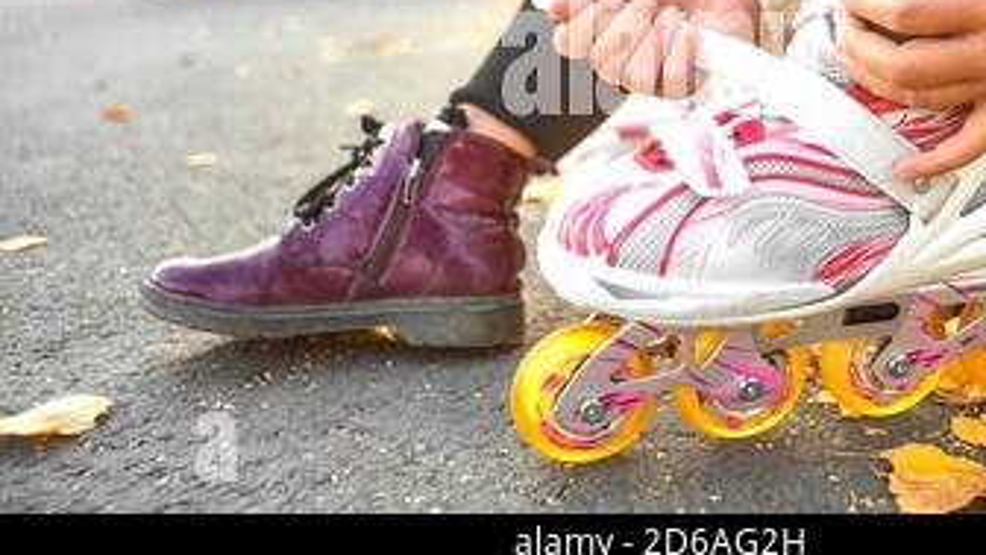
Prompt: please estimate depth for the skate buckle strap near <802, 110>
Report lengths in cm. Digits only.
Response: 81.9

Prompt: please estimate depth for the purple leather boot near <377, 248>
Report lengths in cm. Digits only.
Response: 98.0

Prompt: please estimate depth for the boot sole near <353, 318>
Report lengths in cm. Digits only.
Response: 98.0

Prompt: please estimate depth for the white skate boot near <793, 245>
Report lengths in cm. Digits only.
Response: 81.9

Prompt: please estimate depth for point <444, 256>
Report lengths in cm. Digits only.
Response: 98.0

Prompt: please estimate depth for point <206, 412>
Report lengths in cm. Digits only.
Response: 92.1

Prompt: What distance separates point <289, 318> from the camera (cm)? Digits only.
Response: 97.6

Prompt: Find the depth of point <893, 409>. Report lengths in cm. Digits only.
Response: 89.0

